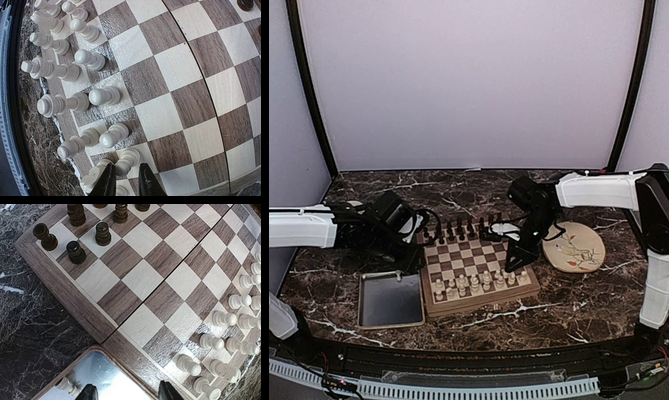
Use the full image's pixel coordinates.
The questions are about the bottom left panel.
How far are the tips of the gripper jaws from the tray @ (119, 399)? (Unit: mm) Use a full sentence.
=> The tray @ (119, 399) lies roughly 94 millimetres from the fingertips.
